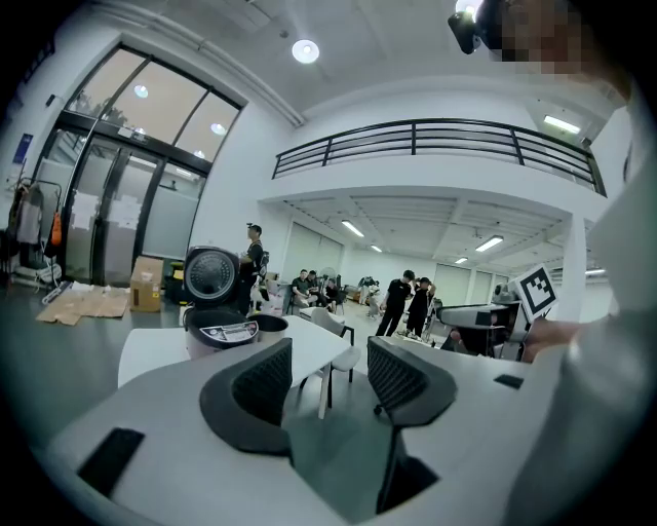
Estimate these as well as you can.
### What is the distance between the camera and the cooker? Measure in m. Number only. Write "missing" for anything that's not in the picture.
0.42

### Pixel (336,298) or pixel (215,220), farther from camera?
pixel (336,298)

